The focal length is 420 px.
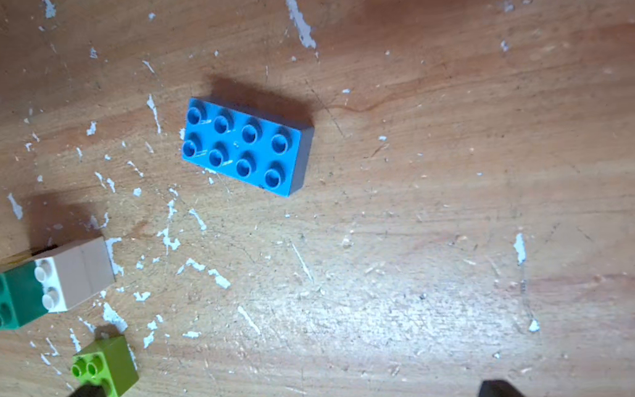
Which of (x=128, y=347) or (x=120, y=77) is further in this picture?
(x=128, y=347)

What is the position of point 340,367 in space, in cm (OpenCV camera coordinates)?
(1.2, 8.5, 23.4)

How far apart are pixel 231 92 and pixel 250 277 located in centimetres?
9.8

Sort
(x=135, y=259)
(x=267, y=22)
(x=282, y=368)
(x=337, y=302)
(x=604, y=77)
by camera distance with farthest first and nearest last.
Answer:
(x=135, y=259), (x=282, y=368), (x=337, y=302), (x=267, y=22), (x=604, y=77)

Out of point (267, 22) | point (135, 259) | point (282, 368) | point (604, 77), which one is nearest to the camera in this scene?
point (604, 77)

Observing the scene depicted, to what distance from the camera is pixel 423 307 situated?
211 mm

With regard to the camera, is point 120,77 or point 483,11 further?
point 120,77

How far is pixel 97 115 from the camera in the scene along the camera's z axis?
0.255 m

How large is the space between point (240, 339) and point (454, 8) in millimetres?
202

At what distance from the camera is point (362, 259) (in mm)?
216

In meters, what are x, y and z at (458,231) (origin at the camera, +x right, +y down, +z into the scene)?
(0.064, 0.014, 0.197)

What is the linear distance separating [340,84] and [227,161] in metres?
0.066

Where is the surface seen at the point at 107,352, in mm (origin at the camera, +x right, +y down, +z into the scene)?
(-140, 94, 274)

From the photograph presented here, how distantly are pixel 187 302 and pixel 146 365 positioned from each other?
63mm

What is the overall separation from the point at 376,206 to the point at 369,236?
0.051 feet

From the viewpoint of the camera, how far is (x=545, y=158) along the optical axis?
179 mm

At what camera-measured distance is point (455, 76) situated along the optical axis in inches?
7.20

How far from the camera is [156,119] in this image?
9.48 inches

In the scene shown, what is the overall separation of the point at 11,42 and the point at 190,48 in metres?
0.149

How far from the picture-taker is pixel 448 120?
18.8cm

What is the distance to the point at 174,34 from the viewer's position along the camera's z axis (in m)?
0.224

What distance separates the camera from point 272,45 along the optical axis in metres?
0.207
